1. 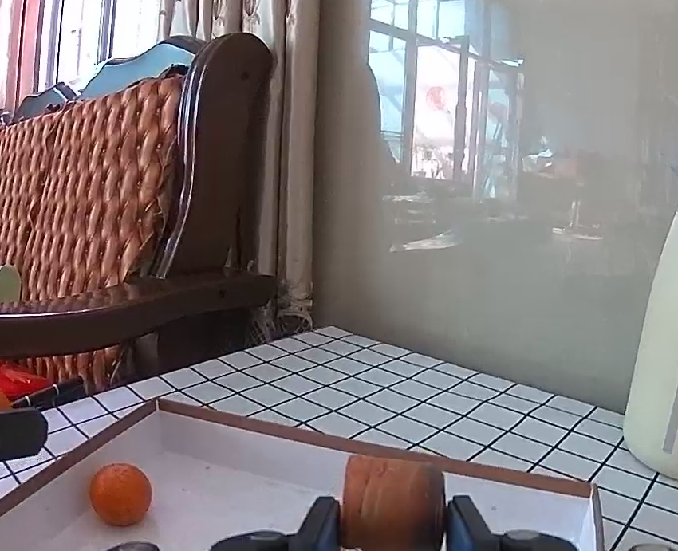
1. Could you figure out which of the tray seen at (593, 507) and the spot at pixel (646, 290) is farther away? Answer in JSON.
{"result": "spot at pixel (646, 290)"}
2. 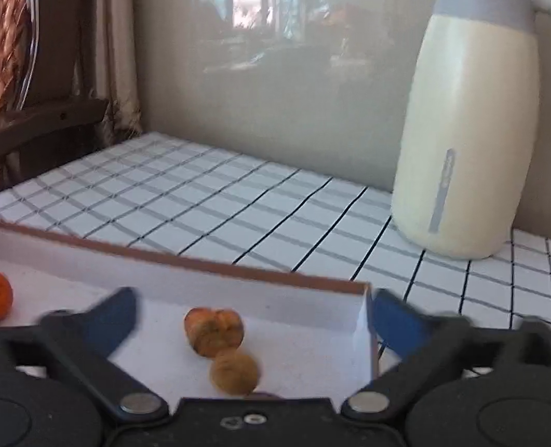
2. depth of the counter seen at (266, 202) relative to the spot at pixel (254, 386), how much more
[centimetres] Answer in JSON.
{"result_cm": 23.1}
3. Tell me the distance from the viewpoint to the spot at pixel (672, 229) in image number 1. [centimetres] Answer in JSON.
{"result_cm": 43.7}
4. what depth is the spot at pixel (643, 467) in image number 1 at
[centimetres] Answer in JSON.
{"result_cm": 44.0}
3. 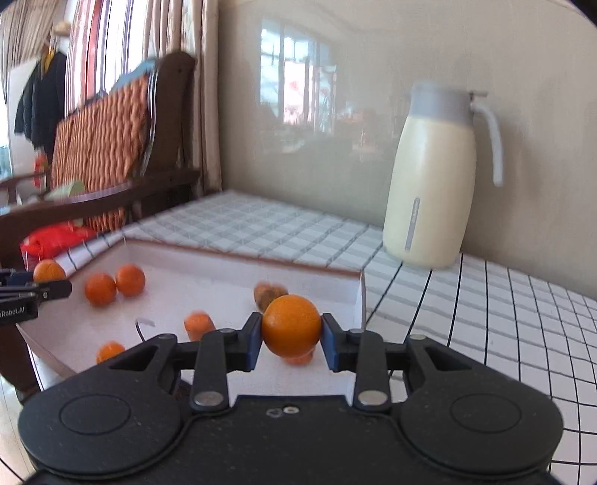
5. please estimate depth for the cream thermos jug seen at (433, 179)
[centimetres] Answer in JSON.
{"result_cm": 33.1}
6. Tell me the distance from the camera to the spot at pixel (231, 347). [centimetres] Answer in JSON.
{"result_cm": 9.4}
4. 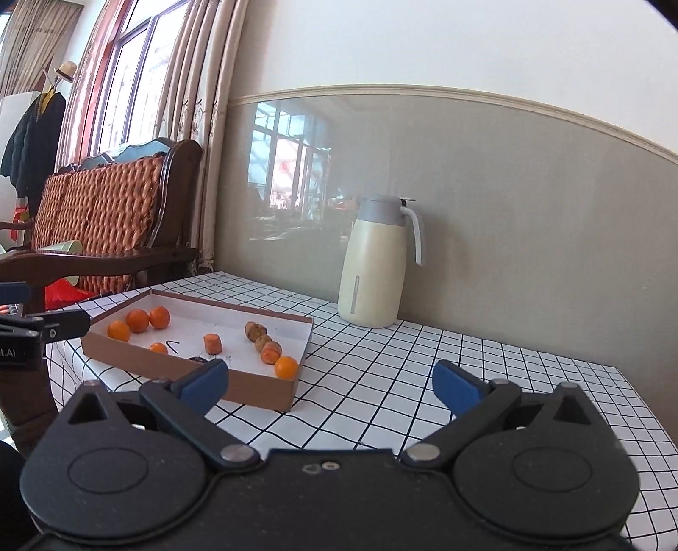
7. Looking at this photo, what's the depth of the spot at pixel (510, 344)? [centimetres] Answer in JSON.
{"result_cm": 65.2}
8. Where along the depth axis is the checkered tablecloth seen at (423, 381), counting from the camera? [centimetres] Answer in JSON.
{"result_cm": 46.3}
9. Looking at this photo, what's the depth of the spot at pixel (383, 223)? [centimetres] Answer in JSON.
{"result_cm": 61.2}
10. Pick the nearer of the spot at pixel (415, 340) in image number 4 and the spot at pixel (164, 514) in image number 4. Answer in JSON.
{"result": "spot at pixel (164, 514) in image number 4"}
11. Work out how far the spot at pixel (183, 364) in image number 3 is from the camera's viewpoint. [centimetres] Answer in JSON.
{"result_cm": 8.3}
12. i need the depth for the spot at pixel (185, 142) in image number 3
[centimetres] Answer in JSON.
{"result_cm": 68.9}
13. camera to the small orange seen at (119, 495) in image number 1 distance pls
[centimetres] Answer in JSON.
{"result_cm": 34.3}
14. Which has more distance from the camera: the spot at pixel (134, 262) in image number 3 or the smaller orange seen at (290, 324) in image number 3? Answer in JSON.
{"result": "spot at pixel (134, 262) in image number 3"}
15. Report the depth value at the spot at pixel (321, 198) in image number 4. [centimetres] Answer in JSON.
{"result_cm": 80.3}
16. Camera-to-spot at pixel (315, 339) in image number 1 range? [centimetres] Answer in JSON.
{"result_cm": 76.2}
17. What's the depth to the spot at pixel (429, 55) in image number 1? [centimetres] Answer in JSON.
{"result_cm": 71.1}
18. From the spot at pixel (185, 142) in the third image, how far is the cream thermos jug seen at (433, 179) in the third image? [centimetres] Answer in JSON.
{"result_cm": 63.6}
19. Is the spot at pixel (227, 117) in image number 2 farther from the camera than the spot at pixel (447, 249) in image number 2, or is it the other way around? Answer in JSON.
{"result": "spot at pixel (227, 117) in image number 2"}
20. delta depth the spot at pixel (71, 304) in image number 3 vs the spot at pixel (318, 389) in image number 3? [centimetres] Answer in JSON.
{"result_cm": 4.6}
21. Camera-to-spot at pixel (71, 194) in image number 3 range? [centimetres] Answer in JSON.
{"result_cm": 78.3}
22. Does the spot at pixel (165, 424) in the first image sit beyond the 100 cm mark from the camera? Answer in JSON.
{"result": false}
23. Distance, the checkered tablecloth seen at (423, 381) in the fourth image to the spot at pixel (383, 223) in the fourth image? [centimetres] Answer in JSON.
{"result_cm": 31.2}
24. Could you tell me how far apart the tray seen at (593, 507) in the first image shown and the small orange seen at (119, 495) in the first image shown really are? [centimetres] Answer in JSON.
{"result_cm": 29.7}
